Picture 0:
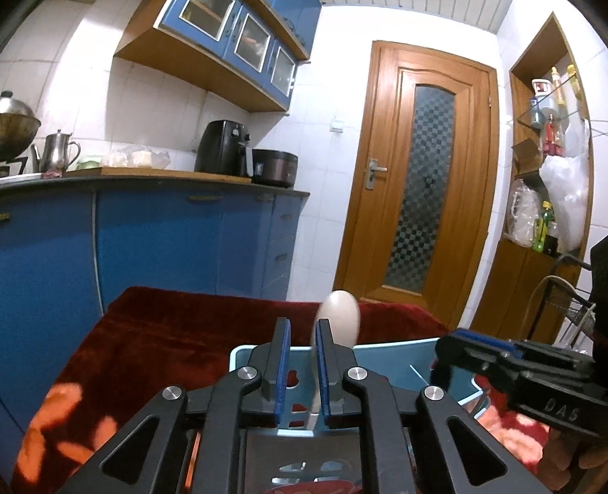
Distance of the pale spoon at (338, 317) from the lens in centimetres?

12.9 cm

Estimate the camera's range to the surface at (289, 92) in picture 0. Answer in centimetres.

137.4 cm

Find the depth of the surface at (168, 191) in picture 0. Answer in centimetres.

56.5 cm

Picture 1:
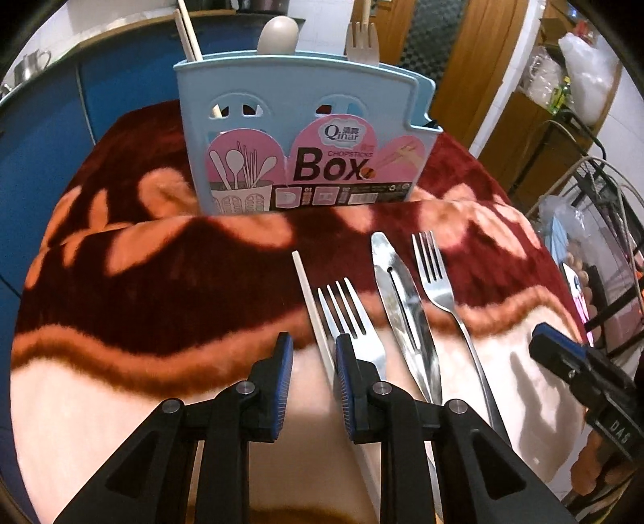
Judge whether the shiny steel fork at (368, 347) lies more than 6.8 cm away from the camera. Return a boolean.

true

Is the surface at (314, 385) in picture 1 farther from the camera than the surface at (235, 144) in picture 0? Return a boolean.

false

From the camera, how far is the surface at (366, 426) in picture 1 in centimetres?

6.4 cm

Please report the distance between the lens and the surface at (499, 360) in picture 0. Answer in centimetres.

9.3 cm

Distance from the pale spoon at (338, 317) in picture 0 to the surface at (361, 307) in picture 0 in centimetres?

32.9 cm

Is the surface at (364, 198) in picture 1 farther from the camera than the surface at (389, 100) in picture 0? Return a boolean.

false

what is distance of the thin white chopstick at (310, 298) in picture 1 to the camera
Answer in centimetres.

13.6 cm

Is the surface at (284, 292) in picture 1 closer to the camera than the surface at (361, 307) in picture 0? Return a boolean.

true

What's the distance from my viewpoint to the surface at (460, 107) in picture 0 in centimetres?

109.5 cm

